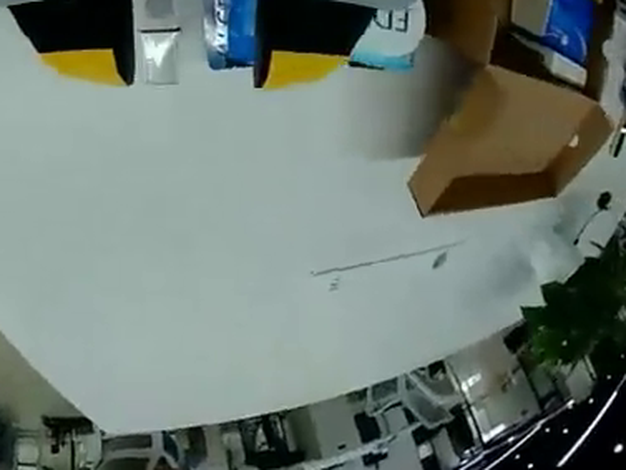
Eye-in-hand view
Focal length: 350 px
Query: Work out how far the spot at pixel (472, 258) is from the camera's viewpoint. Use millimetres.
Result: 640
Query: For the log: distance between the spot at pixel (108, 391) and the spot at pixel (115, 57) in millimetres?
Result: 663
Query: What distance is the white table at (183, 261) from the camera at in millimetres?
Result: 369
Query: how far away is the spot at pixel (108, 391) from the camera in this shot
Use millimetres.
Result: 536
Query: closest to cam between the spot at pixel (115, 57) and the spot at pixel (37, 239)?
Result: spot at pixel (115, 57)
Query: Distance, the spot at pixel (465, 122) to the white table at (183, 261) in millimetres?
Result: 316
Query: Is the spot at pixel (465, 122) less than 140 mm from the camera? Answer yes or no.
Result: no
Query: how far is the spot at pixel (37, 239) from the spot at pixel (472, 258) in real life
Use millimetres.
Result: 697
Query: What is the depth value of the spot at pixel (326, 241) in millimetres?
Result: 436
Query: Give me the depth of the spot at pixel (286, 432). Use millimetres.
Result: 2555
